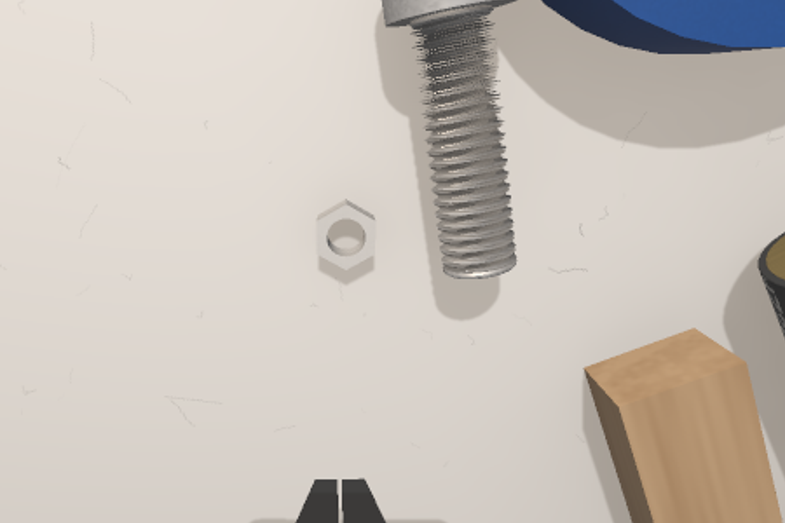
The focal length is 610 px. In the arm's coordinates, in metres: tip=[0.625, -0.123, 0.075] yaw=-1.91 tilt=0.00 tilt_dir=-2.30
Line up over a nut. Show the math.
Nut: at (349, 253)
Spot straight below the gripper: (337, 392)
Error right in the image: about 0.004 m
Error up in the image: about 0.037 m
Image right, in the arm's axes = (cos(yaw), sin(yaw)) = (cos(-1.91), sin(-1.91)) = (-0.333, -0.943)
Image up, in the arm's axes = (-sin(yaw), cos(yaw)) = (0.943, -0.333)
Move = error right * image right + error up * image up = 0.004 * (-0.333, -0.943) + 0.037 * (0.943, -0.333) = (0.034, -0.016) m
Goal = tip + move = (0.625, -0.123) + (0.034, -0.016) = (0.659, -0.139) m
Length of the move = sqrt(0.034^2 + (-0.016)^2) = 0.038 m
Lined up already (within 0.02 m)? 0.038 >= 0.02, so no
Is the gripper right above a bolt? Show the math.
Bolt: at (459, 86)
Spot straight below the gripper: (337, 392)
Error right in the image: about 0.024 m
Error up in the image: about 0.072 m
Image right, in the arm's axes = (cos(yaw), sin(yaw)) = (cos(-1.91), sin(-1.91)) = (-0.333, -0.943)
Image up, in the arm's axes = (-sin(yaw), cos(yaw)) = (0.943, -0.333)
Move = error right * image right + error up * image up = 0.024 * (-0.333, -0.943) + 0.072 * (0.943, -0.333) = (0.060, -0.047) m
Goal = tip + move = (0.625, -0.123) + (0.060, -0.047) = (0.685, -0.170) m
Length of the move = sqrt(0.060^2 + (-0.047)^2) = 0.076 m
Lined up (within 0.02 m)? 0.076 >= 0.02, so no
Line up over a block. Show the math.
Block: at (700, 495)
Spot straight below the gripper: (337, 392)
Error right in the image: about 0.083 m
Error up in the image: about -0.018 m
Image right, in the arm's axes = (cos(yaw), sin(yaw)) = (cos(-1.91), sin(-1.91)) = (-0.333, -0.943)
Image up, in the arm's axes = (-sin(yaw), cos(yaw)) = (0.943, -0.333)
Move = error right * image right + error up * image up = 0.083 * (-0.333, -0.943) + (-0.018) * (0.943, -0.333) = (-0.045, -0.072) m
Goal = tip + move = (0.625, -0.123) + (-0.045, -0.072) = (0.580, -0.195) m
Length of the move = sqrt((-0.045)^2 + (-0.072)^2) = 0.085 m
Lined up already (within 0.02 m)? 0.085 >= 0.02, so no
